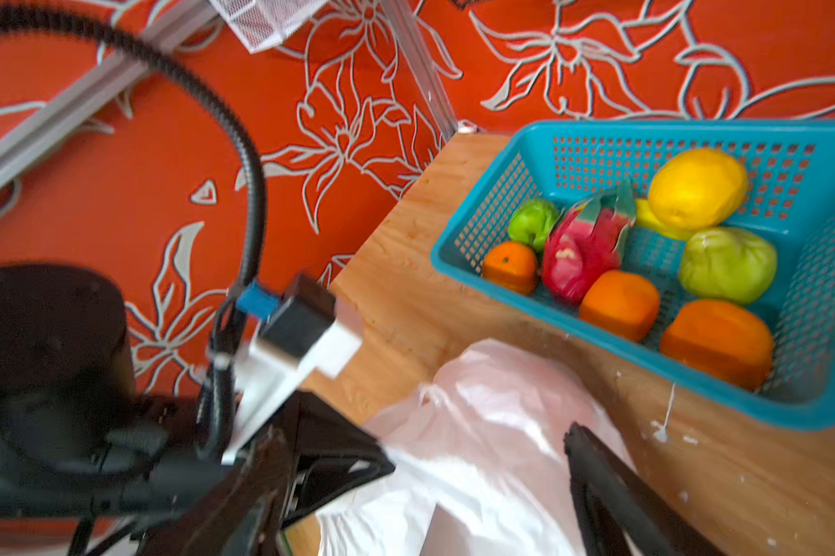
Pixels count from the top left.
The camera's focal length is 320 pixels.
Is the orange fruit at pixel (717, 338) to the gripper's left or to its right? right
Give the distance from the end effector fingertips to the dragon fruit at pixel (583, 251). 303 mm
The round yellow fruit at pixel (698, 189): left or right of the hand? right
Horizontal and vertical move so the jaws point at the teal basket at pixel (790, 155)? 348 mm to the right and 34 mm up
At what distance from the camera does the round yellow fruit at pixel (698, 189) appear? 308 mm
